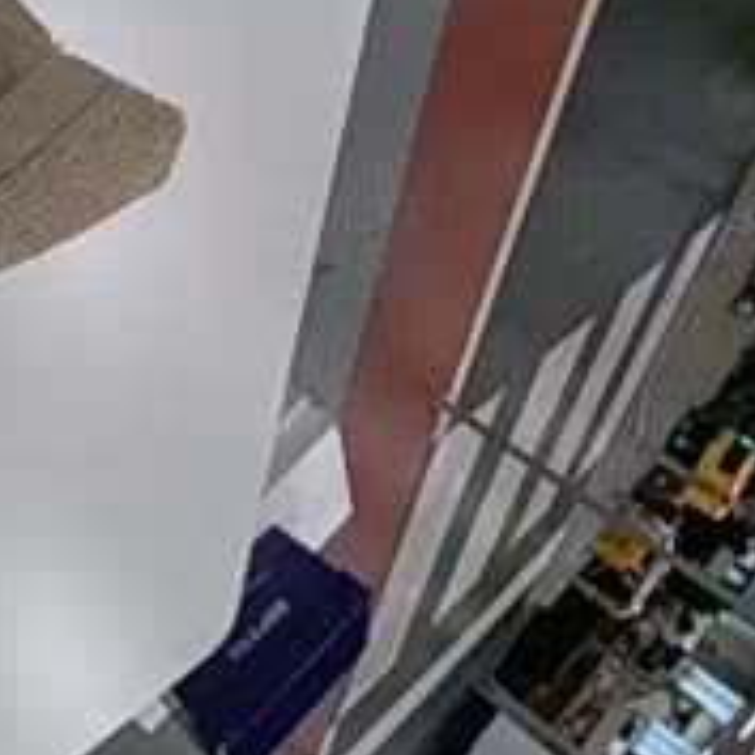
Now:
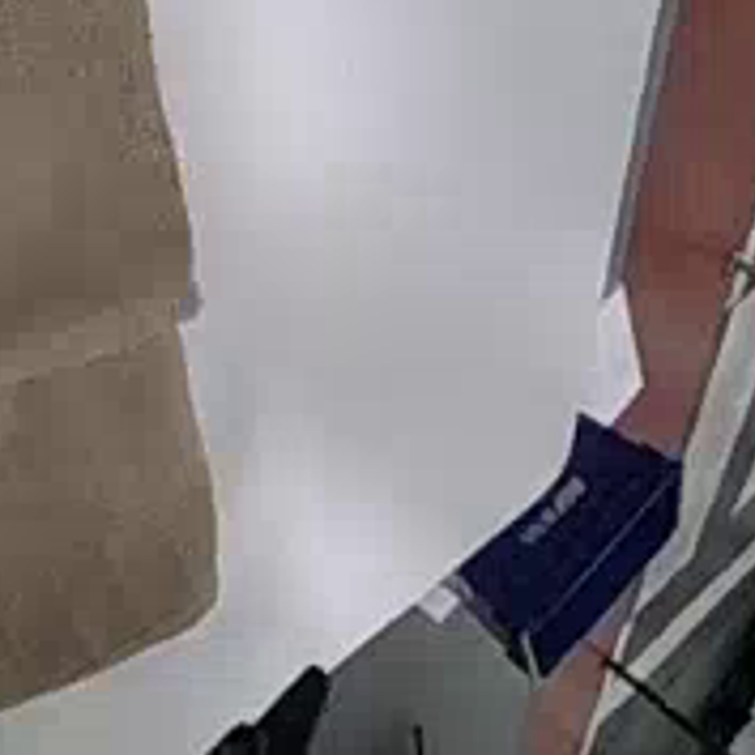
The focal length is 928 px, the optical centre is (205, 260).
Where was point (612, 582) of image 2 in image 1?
[306, 696]
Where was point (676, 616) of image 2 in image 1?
[376, 720]
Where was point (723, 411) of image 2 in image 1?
[426, 531]
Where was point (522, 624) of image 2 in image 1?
[221, 738]
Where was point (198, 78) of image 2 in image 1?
out of view
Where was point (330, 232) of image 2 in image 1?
[28, 471]
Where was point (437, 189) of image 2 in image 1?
[120, 434]
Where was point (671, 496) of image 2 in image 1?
[363, 620]
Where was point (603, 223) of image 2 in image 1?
[262, 443]
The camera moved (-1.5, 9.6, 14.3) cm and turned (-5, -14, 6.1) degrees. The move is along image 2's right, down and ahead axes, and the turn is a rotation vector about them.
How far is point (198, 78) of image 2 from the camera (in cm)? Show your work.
In image 1: out of view, so can't triangulate
Estimated depth ≈ 35.1 cm
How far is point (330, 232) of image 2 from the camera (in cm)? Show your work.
In image 1: (28, 471)
Lens distortion: small
Corrected for the turn = (28, 471) rotated by (5, 14, -6.1) degrees = (276, 390)
Shift in y = 390 - 232 = 158 px
Pixels from centre = 390 - 260 = 130 px
Depth = (focal length × move down - pixels from centre × move ahead) / shift = (928 × 9.6 - 130 × 14.3) / 158 = (8908.8 - 1859) / 158 = 7049.8 / 158 = 44.6 cm
